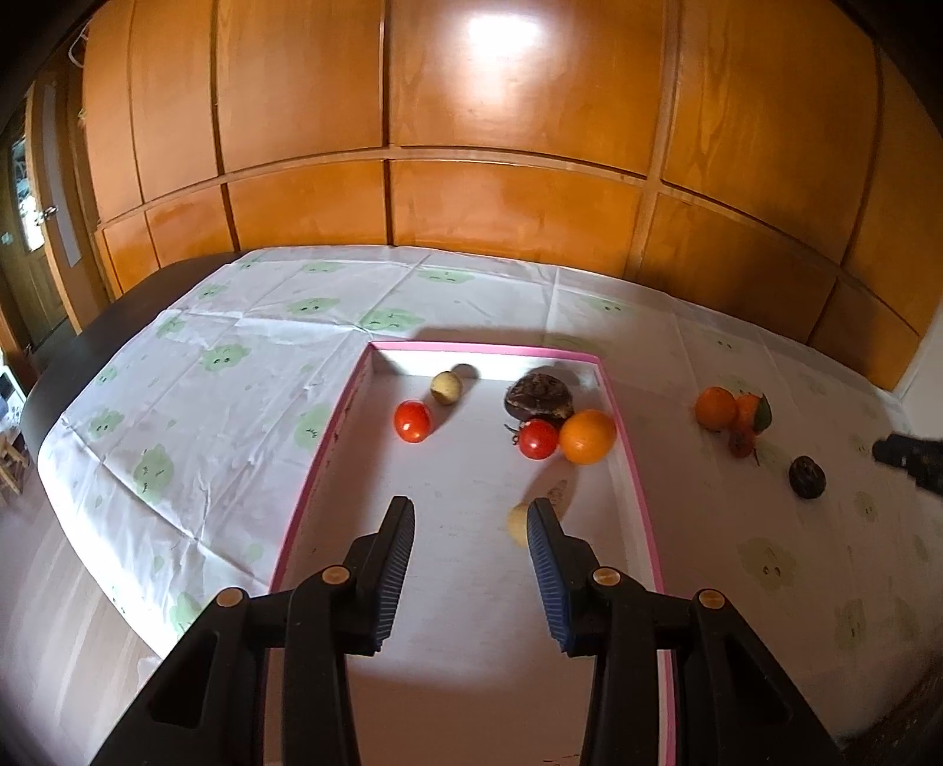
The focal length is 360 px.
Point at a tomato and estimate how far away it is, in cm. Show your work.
Location: (538, 438)
Endpoints: (518, 432), (556, 447)
Apparent size = sqrt((556 - 518)^2 + (447 - 432)^2) = 41 px
Real size: about 2.6 cm
Distance from the camera = focal length * real size / apparent size = 360 * 2.6 / 41 = 22.8 cm
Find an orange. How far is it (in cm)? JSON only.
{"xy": [588, 436], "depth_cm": 21.5}
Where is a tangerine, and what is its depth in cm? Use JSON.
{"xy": [715, 408], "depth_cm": 25.6}
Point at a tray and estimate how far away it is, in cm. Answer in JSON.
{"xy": [319, 466], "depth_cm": 19.8}
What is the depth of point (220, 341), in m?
0.337
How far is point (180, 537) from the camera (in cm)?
17.5
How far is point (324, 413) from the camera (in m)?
0.264
